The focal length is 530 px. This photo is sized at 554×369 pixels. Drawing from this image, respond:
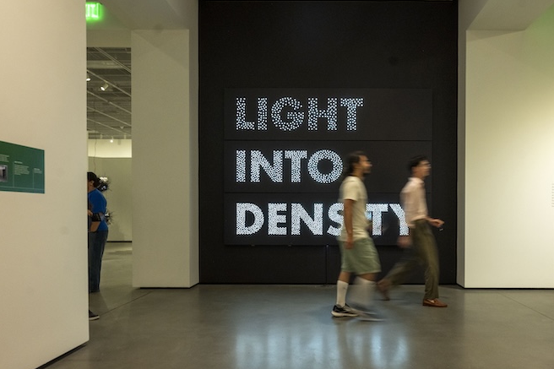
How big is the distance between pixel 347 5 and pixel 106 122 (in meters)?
13.7

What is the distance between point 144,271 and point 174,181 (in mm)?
1207

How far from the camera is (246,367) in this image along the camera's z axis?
3.37m

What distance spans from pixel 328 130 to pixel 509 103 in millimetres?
2278

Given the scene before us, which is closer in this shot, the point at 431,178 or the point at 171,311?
the point at 171,311

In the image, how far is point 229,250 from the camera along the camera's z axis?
23.5ft

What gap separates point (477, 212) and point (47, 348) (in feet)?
16.2

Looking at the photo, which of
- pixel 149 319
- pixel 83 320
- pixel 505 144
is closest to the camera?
pixel 83 320

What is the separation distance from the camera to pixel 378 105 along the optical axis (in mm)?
6829

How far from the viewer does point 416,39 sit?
703 cm

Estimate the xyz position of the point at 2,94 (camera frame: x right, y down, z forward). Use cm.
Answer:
(-154, -51, 315)

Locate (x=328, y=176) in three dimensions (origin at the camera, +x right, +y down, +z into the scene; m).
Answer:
(0.68, -0.11, 6.85)

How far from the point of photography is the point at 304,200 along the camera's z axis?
687 centimetres

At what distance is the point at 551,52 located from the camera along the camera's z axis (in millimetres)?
6389

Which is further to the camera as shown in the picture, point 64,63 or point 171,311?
point 171,311

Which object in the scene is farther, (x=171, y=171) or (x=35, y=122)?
(x=171, y=171)

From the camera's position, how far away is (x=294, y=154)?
22.6 ft

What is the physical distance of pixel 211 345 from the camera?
3945mm

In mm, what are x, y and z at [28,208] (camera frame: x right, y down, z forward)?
(-1502, 144, 3363)

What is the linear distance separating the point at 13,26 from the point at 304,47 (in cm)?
444

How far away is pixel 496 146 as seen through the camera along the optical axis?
6.39 metres

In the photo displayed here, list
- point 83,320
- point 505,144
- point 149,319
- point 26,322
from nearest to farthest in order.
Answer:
1. point 26,322
2. point 83,320
3. point 149,319
4. point 505,144

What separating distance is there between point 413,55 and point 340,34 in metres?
1.02
